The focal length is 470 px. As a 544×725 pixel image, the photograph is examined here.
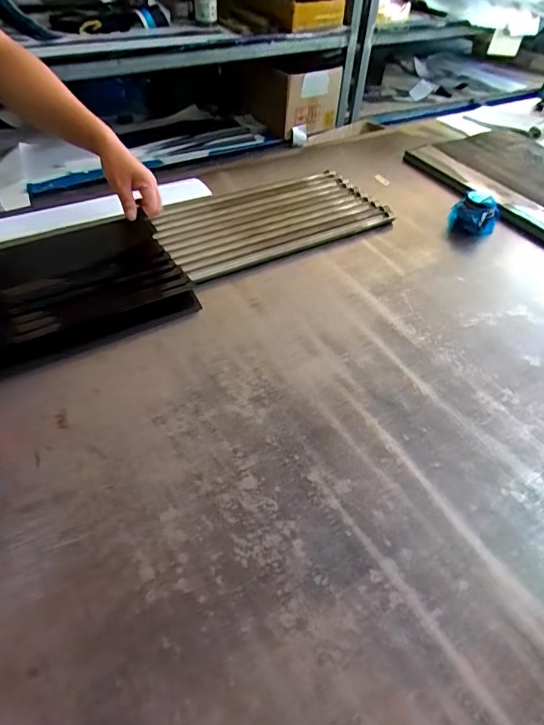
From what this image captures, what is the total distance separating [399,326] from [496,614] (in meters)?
0.378

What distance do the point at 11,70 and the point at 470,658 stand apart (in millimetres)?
858

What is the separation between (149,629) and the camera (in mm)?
394

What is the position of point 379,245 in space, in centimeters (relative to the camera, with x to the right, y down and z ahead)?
(18.7, -20.3, 81.8)

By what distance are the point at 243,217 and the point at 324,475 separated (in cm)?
51.4

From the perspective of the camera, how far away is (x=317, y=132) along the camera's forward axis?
181.5cm

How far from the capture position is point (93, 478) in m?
0.484

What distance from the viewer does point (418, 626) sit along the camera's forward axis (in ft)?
1.322

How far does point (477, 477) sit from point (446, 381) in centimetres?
13.9

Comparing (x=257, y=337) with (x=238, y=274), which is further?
(x=238, y=274)

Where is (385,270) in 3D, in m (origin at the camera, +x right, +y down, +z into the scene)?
(0.186, -0.151, 0.770)

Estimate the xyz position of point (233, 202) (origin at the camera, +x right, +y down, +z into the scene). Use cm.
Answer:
(-7.0, -29.3, 85.9)

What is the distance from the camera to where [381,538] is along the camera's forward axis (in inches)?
17.94

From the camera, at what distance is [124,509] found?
46.5cm

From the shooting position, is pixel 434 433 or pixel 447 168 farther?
pixel 447 168

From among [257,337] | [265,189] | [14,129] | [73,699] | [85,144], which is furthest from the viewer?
[14,129]

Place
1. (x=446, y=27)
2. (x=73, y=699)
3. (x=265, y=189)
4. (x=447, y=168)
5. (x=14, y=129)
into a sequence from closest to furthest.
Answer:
1. (x=73, y=699)
2. (x=265, y=189)
3. (x=447, y=168)
4. (x=14, y=129)
5. (x=446, y=27)

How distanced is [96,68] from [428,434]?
50.18 inches

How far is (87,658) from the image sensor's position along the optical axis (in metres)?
0.376

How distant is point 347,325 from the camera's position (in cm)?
66.0

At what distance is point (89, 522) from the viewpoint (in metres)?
0.452

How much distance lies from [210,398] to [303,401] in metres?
0.114

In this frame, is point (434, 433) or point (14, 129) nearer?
point (434, 433)
